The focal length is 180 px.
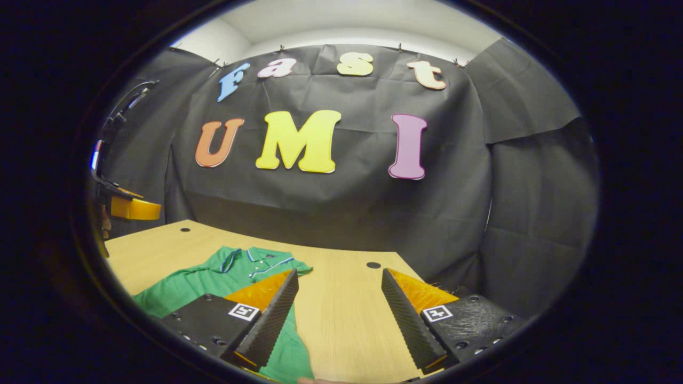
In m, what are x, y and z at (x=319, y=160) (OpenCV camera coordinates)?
(-0.093, -0.163, 0.653)

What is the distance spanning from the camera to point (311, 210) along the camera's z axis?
0.659 m

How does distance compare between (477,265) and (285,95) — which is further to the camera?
(285,95)

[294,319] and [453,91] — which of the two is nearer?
[294,319]

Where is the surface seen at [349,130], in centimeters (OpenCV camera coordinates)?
(2.5, -30.3, 64.7)

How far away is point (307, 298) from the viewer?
13.51 inches

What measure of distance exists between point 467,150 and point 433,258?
561mm

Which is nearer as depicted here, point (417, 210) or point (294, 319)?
point (294, 319)

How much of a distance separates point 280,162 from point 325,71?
622mm

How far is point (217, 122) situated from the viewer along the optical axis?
2.231ft

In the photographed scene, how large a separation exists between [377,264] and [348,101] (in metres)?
0.787

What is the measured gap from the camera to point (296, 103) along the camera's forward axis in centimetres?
67.0

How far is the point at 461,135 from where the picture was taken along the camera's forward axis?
0.578 metres

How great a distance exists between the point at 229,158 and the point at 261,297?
811mm

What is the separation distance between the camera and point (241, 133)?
67.7 centimetres

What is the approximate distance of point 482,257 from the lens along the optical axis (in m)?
0.507

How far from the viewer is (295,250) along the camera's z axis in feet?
2.087

